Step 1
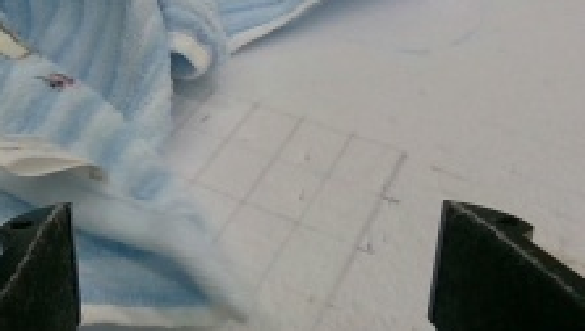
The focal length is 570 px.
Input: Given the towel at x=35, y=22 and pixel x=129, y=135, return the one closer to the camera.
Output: Pixel x=129, y=135.
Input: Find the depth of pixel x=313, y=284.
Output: 16.7 cm.
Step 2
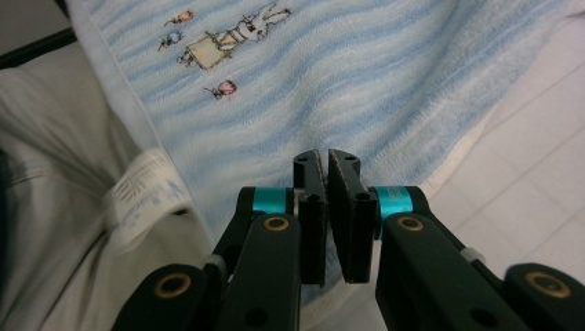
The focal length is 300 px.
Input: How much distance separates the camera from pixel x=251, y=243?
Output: 6.3 cm.
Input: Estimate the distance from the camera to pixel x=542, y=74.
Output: 13.1 cm.
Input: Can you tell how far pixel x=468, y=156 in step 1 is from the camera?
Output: 21.2 cm.
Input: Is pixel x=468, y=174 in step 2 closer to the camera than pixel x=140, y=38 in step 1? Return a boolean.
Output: True
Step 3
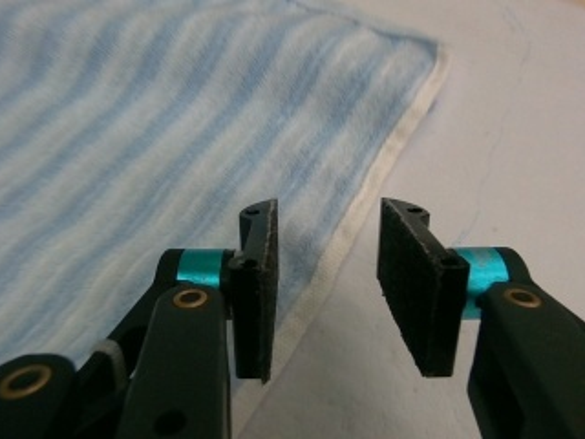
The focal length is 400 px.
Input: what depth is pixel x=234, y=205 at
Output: 13.9 cm.
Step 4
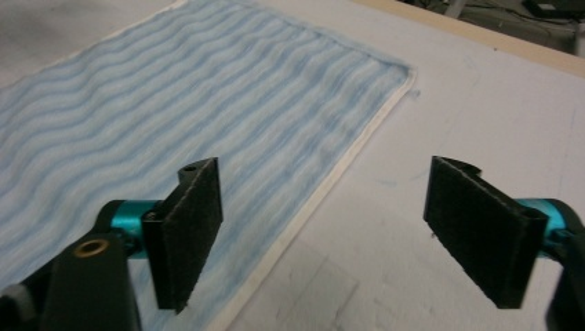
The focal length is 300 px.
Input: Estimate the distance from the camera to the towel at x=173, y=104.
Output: 22.9 cm.
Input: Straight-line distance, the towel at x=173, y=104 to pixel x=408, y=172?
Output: 17.8 cm.
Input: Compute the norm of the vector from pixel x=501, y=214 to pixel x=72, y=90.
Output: 29.0 cm.
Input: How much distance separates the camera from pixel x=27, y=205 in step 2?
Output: 19.6 cm.
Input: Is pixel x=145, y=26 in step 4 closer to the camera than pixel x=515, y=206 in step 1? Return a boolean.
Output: False
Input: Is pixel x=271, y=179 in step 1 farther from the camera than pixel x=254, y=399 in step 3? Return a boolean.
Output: True
